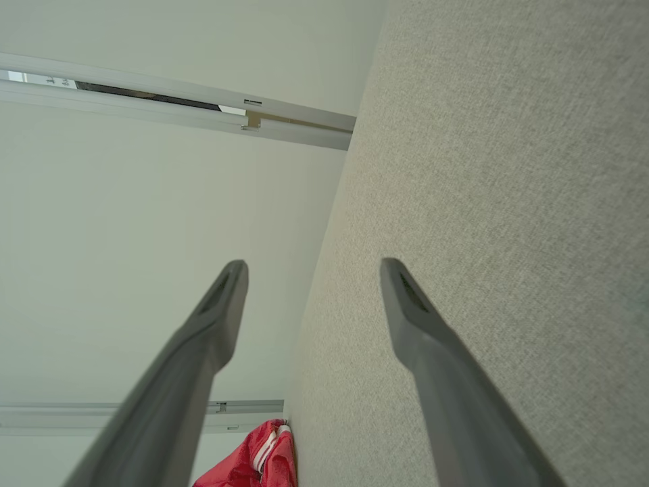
| point (175, 41) → the garment @ (255, 462) length | 76.5cm |
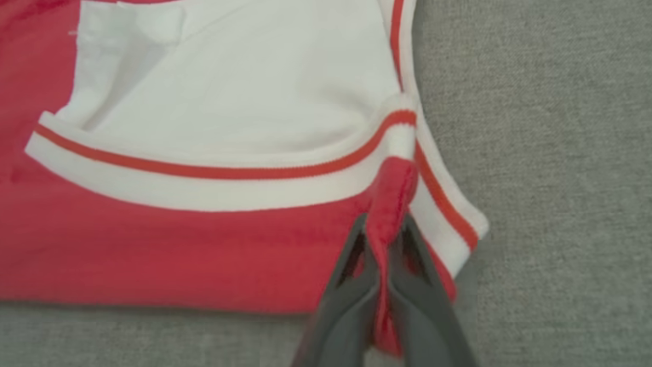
| point (253, 83) → point (37, 302) length | 11.0cm |
